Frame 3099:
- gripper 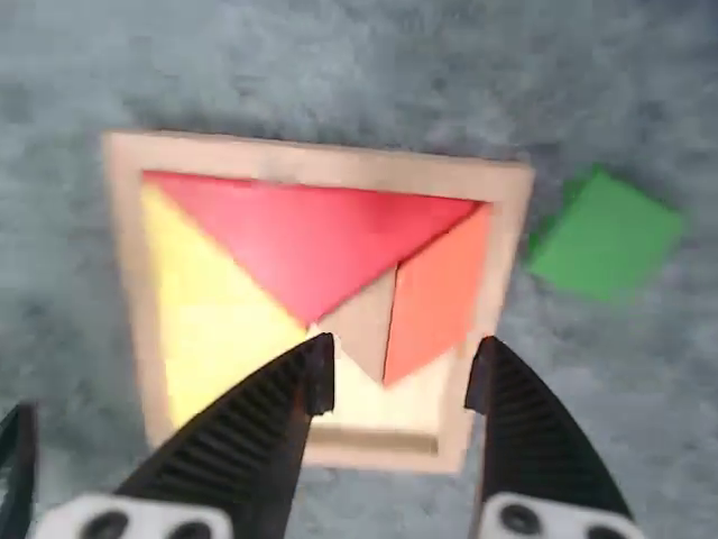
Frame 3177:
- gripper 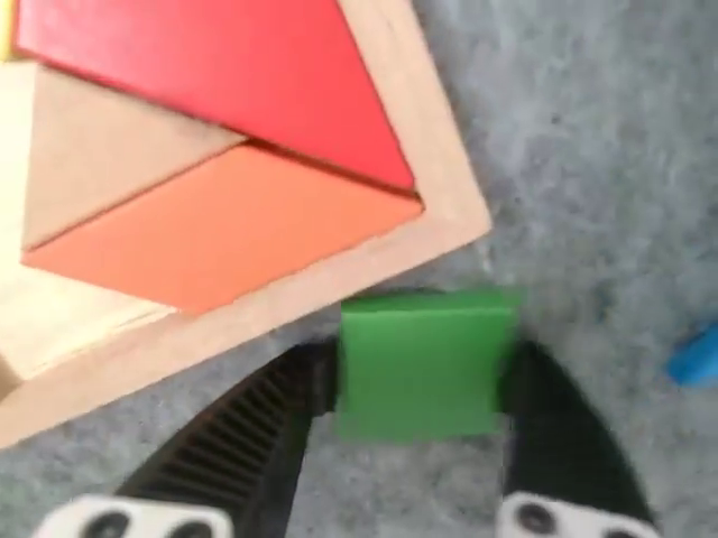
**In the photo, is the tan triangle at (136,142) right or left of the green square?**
Left.

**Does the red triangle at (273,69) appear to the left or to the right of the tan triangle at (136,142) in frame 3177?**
Right.

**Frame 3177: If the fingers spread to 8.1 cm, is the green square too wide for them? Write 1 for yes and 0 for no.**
0

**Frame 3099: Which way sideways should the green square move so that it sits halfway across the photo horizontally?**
Left.

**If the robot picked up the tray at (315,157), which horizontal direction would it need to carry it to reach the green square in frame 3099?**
Right.

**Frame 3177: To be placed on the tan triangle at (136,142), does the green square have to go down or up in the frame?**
Up.

